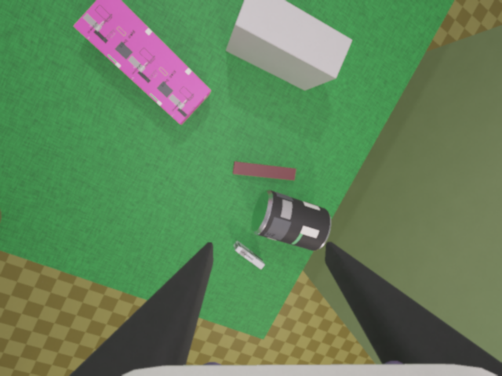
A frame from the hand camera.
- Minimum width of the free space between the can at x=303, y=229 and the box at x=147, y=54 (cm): 16.2
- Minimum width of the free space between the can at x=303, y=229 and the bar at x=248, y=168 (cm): 2.2
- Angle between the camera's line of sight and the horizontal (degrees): 74
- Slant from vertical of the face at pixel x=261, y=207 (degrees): 0
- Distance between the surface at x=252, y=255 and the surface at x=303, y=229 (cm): 10.3
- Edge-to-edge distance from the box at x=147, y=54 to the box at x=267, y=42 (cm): 6.3
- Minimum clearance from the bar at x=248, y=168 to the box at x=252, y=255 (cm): 11.6
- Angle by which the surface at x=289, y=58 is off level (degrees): 89
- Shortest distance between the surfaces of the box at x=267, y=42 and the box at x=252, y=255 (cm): 27.5
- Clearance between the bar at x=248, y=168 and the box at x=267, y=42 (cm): 12.8
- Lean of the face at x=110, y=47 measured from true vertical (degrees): 90
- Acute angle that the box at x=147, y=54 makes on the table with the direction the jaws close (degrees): 44
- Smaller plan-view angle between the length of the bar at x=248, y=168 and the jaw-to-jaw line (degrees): 8
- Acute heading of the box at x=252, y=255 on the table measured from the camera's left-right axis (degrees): 41
